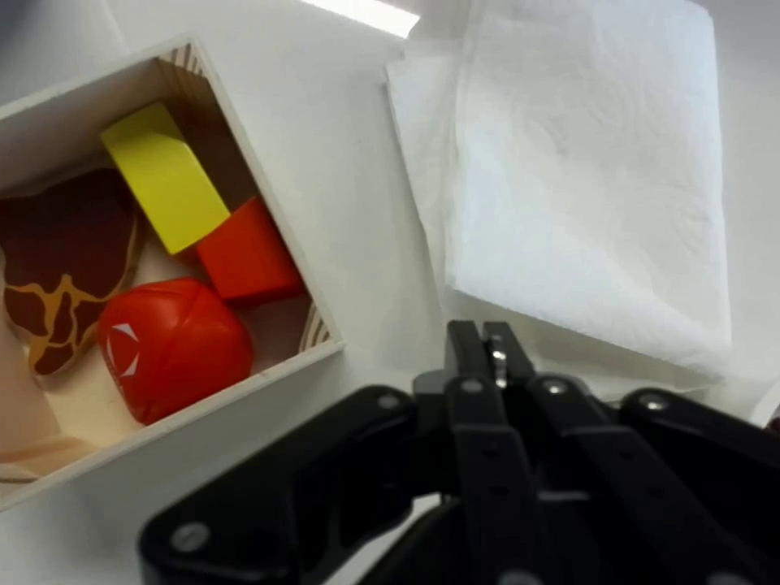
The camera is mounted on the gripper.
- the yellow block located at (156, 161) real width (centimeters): 2.9
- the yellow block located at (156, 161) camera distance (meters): 0.246
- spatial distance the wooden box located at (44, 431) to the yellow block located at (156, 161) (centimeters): 12.0
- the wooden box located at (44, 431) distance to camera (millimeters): 243
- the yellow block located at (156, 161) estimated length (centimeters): 5.9
